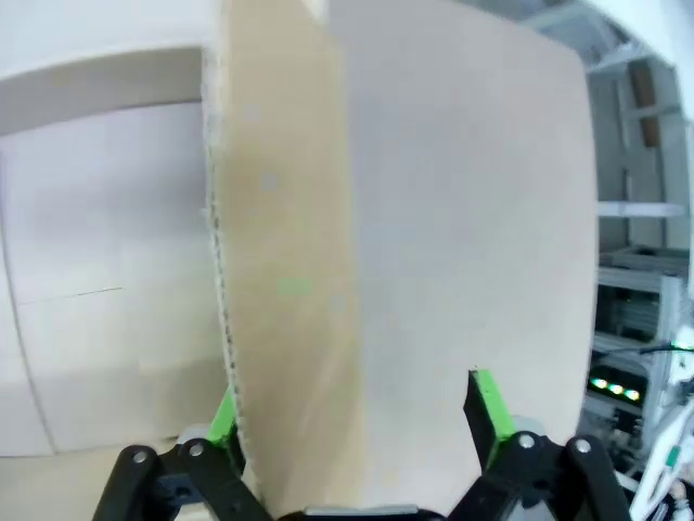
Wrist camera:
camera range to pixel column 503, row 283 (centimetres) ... 38.2
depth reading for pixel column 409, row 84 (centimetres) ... 31.5
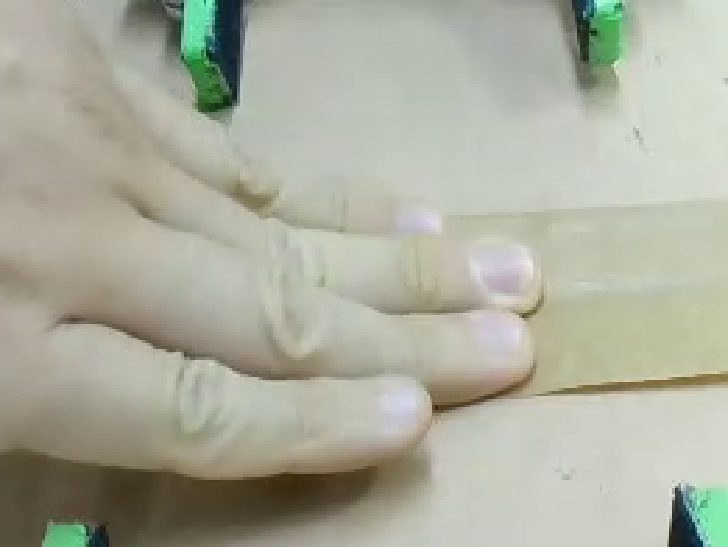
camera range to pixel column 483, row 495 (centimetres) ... 15.9
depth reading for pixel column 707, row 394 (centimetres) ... 16.8
